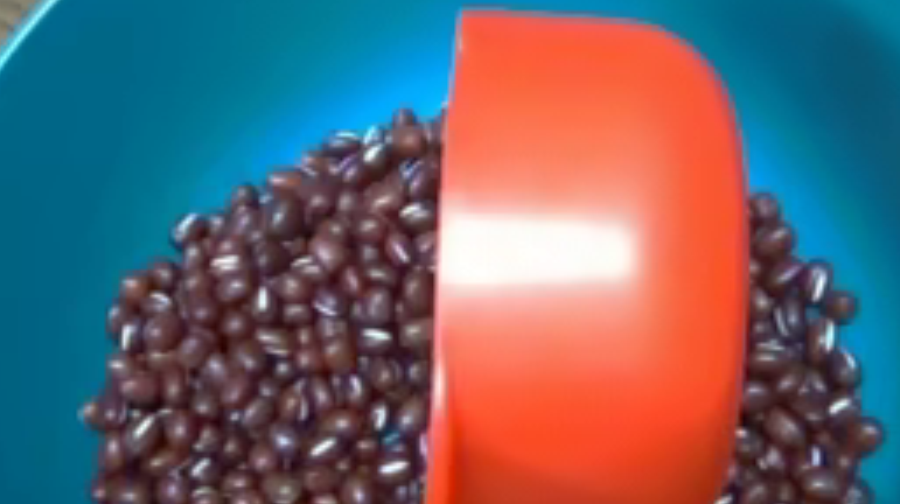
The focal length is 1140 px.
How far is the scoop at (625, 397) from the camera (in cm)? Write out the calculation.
Real span ≈ 3.0 cm
Opposite edges: (430, 384), (738, 406)
Span in the image = sqrt((738 - 430)^2 + (406 - 384)^2) = 309 px
Distance = focal length * real span / span in the image = 1140 * 3.0 / 309 = 11.1 cm
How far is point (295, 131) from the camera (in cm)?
22.4
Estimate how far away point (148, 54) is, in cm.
19.7
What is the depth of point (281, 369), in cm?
20.6
